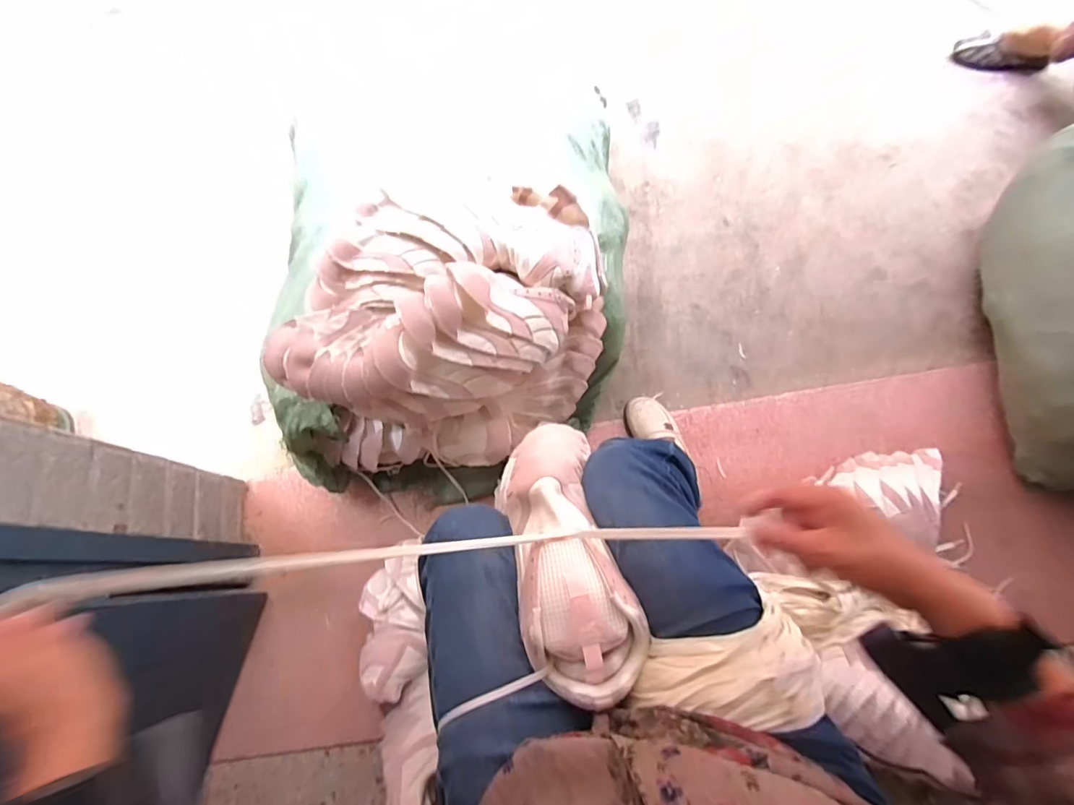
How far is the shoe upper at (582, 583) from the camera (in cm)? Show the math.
Edges: (525, 434), (614, 705)
Actual span ≈ 29.5 cm
Span in pixels = √((614 − 525)² + (705 − 434)²) = 285 px
Focal length ≈ 480 px
Distance = focal length × actual span / span in pixels = 480 × 29.5 / 285 = 49.7 cm
